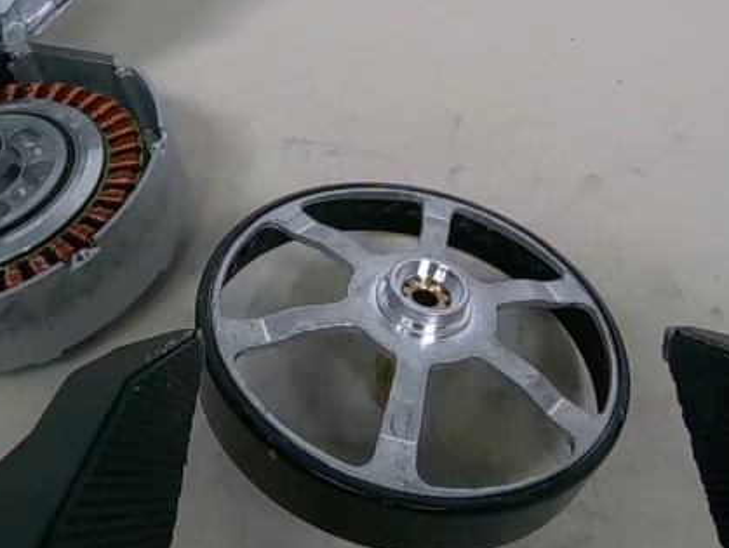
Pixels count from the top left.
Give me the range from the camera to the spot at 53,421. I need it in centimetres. 6.9 cm
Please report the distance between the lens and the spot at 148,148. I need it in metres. 0.160 m
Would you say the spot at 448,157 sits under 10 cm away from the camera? Nope
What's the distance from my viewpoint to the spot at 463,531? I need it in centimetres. 10.1 cm
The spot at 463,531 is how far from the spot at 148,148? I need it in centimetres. 11.1 cm
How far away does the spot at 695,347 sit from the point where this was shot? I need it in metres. 0.094 m
